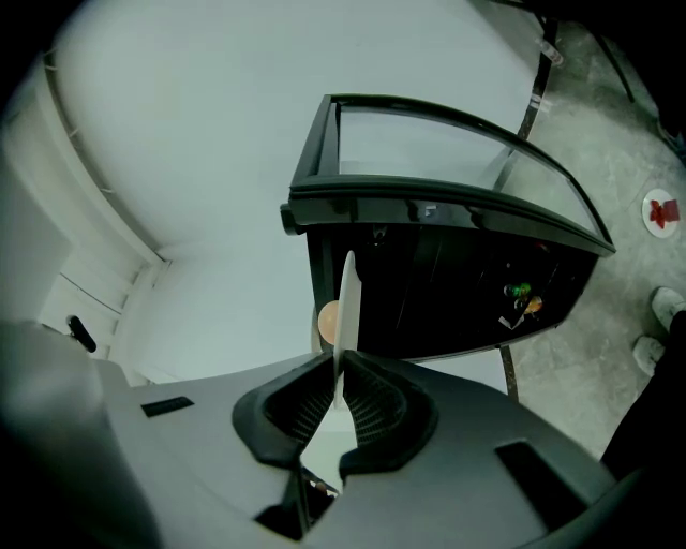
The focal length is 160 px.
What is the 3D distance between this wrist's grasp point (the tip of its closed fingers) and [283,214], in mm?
132

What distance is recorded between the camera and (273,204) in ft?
2.691

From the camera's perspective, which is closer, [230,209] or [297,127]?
[297,127]

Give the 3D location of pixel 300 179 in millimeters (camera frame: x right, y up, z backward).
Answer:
(-39, 83, -131)

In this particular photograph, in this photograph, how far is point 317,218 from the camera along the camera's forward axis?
149 millimetres

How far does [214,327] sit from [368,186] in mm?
1139

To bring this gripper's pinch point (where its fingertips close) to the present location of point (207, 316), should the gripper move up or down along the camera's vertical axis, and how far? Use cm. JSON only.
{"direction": "down", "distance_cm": 23.5}

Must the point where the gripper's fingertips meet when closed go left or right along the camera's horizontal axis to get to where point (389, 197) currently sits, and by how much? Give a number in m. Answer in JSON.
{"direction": "right", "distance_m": 0.047}

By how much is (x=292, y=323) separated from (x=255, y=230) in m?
0.634

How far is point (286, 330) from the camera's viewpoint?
823 mm

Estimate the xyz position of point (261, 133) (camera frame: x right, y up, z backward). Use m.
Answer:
(-0.352, 0.591, -0.518)

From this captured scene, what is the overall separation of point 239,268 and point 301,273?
1.560 feet

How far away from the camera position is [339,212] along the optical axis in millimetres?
144

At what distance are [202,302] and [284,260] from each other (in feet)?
2.182

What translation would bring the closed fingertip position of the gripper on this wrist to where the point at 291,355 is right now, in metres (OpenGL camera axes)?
(-0.263, -0.373, -0.647)

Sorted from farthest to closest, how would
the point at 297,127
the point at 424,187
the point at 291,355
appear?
the point at 291,355 → the point at 297,127 → the point at 424,187

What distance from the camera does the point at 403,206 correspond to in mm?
138

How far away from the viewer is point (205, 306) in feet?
2.901

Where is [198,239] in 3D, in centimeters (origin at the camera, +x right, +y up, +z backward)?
(-110.1, 24.8, -97.4)

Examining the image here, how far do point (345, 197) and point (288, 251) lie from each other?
1.034 m

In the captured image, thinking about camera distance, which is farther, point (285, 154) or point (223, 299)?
point (223, 299)

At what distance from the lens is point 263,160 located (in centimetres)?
61.9

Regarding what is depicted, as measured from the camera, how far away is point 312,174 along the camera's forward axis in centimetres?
13.7

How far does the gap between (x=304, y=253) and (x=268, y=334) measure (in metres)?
0.560

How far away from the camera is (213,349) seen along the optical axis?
0.743 metres

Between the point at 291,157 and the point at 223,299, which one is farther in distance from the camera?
the point at 223,299

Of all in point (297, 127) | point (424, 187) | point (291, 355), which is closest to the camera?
point (424, 187)
